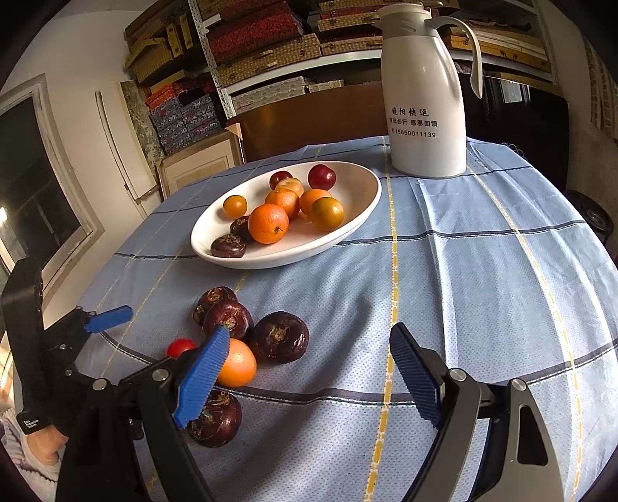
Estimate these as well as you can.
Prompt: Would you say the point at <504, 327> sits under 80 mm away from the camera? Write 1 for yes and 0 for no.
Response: 0

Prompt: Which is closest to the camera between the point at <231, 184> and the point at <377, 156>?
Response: Closer: the point at <377, 156>

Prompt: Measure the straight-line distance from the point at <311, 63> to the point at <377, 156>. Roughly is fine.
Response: Just about 825 mm.

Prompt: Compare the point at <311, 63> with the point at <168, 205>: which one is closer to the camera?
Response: The point at <168, 205>, by the look of it.

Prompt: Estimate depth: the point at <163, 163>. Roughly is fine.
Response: 1197 mm or so.

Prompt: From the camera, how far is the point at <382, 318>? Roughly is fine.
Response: The camera is 171 mm from the point at <382, 318>.

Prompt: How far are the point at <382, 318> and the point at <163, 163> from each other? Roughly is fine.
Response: roughly 1573 mm

